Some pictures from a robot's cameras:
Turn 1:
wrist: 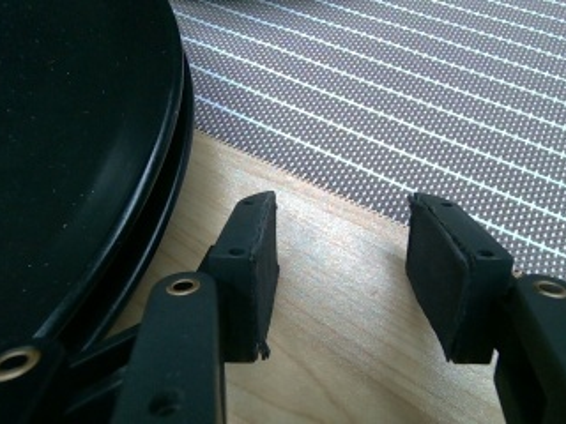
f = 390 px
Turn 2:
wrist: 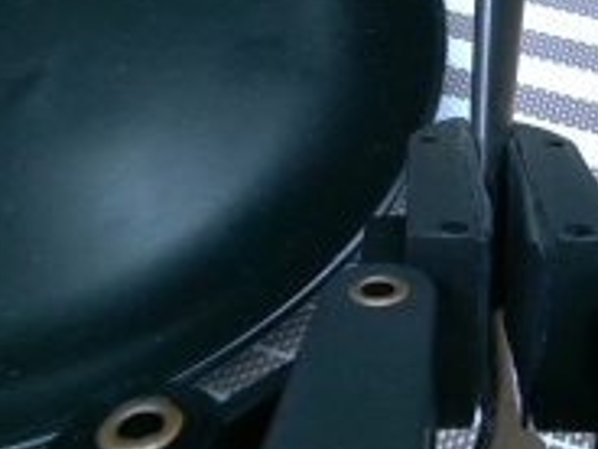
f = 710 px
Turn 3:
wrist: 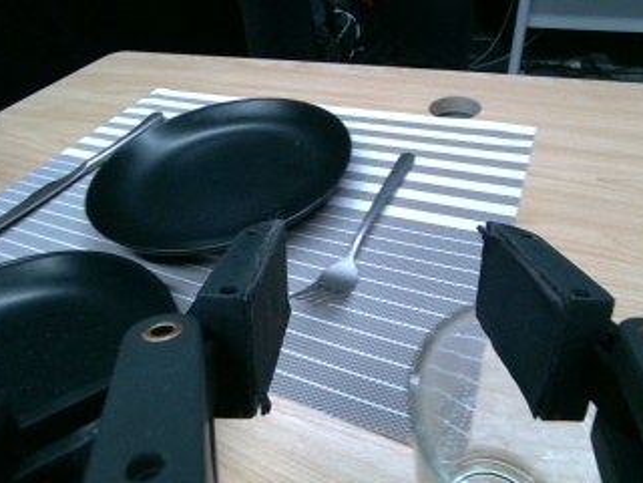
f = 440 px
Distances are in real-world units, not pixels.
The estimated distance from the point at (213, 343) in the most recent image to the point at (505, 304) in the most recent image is 5.8cm.
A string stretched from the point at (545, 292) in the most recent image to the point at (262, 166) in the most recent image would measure 32.4cm.
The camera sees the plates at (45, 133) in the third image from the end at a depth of 11.8cm.
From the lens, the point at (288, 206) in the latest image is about 32.8cm away.
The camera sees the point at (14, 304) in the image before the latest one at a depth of 16.9cm.
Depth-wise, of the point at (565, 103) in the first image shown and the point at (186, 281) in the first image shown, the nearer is the point at (186, 281) in the first image shown.
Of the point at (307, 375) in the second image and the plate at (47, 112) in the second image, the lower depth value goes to the point at (307, 375) in the second image.
